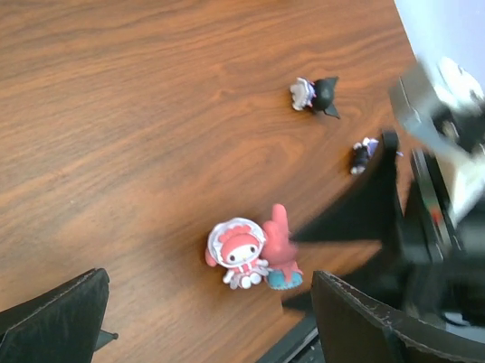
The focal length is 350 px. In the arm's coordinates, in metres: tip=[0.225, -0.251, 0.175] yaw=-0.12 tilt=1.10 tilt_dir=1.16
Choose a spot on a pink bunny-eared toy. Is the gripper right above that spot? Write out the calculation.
Pink bunny-eared toy: at (237, 239)
Going straight down, the gripper lands at: (116, 279)
Gap right in the picture ≈ 0.094 m
Gap up in the picture ≈ 0.036 m
Picture right, in the arm's axes = (cos(yaw), sin(yaw)) = (cos(-0.12), sin(-0.12)) = (0.993, -0.120)
Picture up, in the arm's axes = (-sin(yaw), cos(yaw)) = (0.120, 0.993)
Move = gap right × picture right + gap up × picture up = 0.094 × (0.993, -0.120) + 0.036 × (0.120, 0.993) = (0.098, 0.024) m
Goal = tip + move = (0.225, -0.251) + (0.098, 0.024) = (0.323, -0.227) m
Length of the move = √(0.098² + 0.024²) = 0.101 m
Lined up (within 0.02 m)? 0.101 ≥ 0.02, so no
